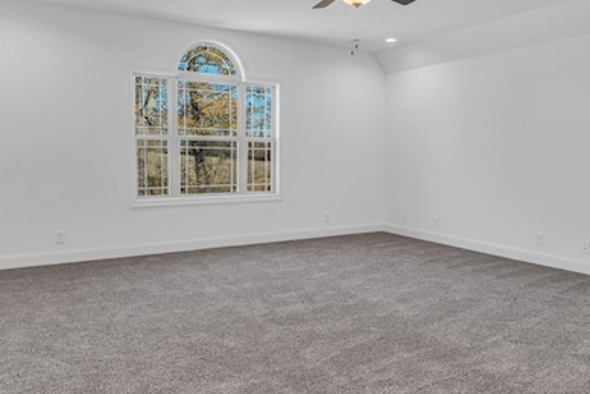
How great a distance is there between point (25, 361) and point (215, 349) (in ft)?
3.50

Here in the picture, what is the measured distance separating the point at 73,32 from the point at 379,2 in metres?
3.15

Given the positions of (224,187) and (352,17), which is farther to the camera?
(224,187)

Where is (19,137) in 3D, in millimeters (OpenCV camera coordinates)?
(-2725, -599, 4827)

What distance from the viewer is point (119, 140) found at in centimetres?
529

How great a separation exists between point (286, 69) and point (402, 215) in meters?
2.63

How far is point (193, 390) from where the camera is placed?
8.29 feet

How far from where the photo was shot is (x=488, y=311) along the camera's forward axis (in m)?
3.69

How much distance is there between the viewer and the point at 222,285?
14.4ft

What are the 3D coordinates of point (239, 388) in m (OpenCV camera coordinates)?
(-0.28, 0.96, 2.54)

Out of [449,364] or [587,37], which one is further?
[587,37]

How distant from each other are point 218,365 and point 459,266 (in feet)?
10.2

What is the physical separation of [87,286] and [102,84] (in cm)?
217

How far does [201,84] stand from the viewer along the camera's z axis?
582 cm

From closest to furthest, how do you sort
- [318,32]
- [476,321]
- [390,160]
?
[476,321] < [318,32] < [390,160]

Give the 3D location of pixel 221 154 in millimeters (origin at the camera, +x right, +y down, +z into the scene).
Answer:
(-921, -548, 6064)

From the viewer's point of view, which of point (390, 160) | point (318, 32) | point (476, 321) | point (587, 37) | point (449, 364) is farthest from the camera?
point (390, 160)

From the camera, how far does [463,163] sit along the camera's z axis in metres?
5.94

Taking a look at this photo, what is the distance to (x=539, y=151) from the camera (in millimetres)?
5103

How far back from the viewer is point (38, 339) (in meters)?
3.18

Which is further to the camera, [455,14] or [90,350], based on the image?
[455,14]

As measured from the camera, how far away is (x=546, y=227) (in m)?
5.09

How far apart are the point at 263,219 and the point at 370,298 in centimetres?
254
